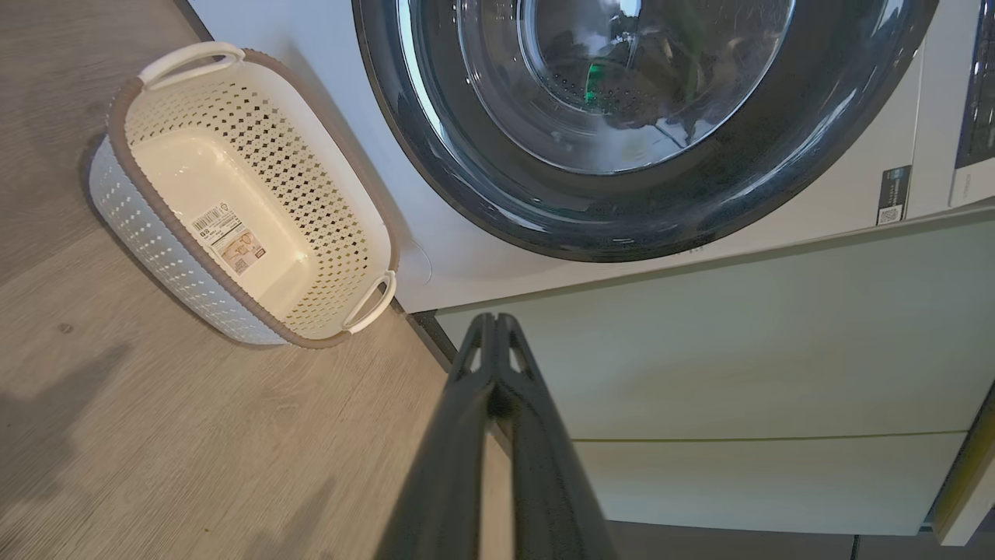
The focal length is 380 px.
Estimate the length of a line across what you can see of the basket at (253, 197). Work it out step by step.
Real size ~ 24.2 cm
Edges: (145, 265), (338, 145)
Apparent size = sqrt((338 - 145)**2 + (265 - 145)**2) = 227 px
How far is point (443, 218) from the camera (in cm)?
54.2
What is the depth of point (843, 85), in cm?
30.3
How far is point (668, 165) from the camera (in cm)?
41.5
